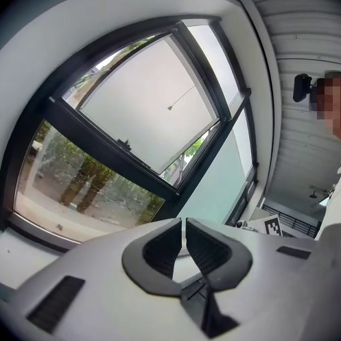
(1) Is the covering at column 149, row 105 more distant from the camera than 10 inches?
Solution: yes
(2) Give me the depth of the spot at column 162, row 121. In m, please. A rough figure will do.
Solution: It's roughly 0.75 metres from the lens.
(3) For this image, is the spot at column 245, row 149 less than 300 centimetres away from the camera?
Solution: yes
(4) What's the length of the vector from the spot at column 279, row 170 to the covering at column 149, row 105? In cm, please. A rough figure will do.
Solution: About 309 centimetres, straight-line.
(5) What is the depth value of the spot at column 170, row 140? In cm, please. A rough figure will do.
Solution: Its depth is about 86 centimetres.
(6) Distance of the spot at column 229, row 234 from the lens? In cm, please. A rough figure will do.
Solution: Approximately 6 centimetres.
